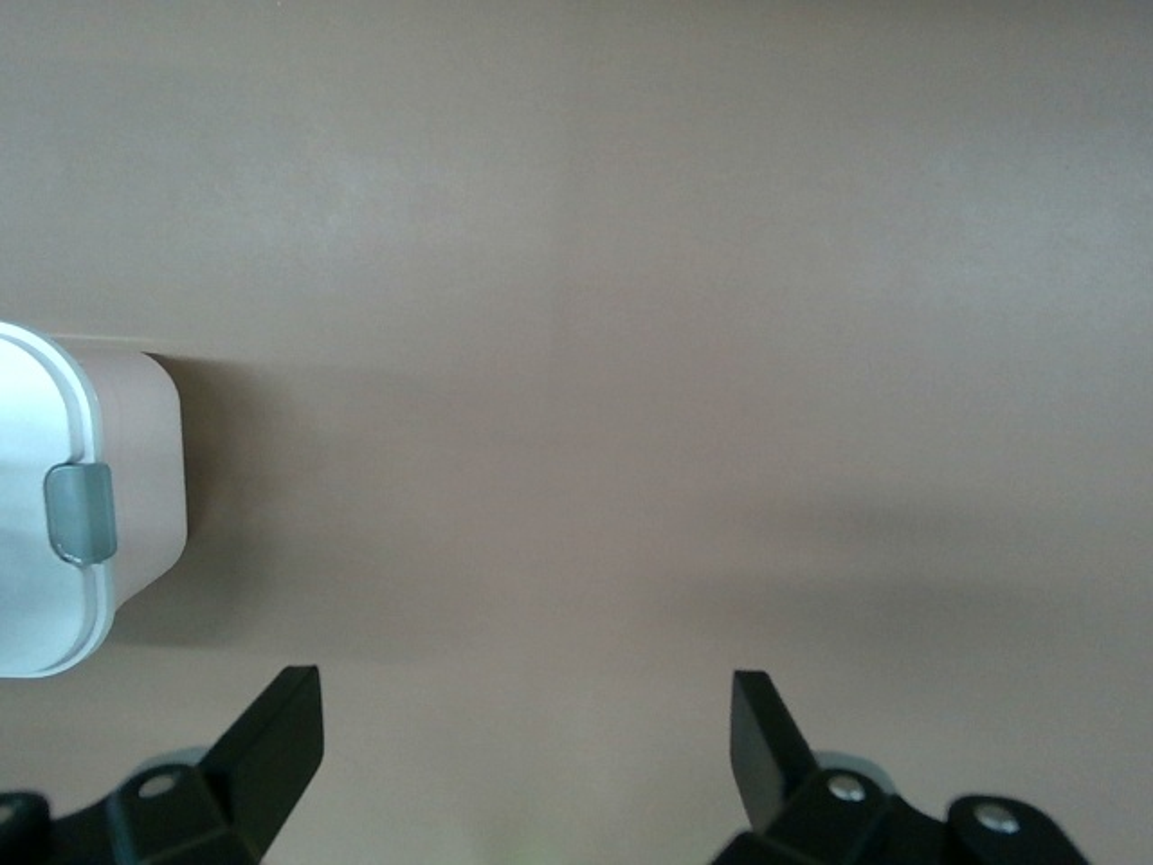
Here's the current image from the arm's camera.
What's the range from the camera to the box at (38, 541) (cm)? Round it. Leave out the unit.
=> 43
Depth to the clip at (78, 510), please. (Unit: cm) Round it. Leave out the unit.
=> 42
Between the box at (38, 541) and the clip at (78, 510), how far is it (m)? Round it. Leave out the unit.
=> 0.04
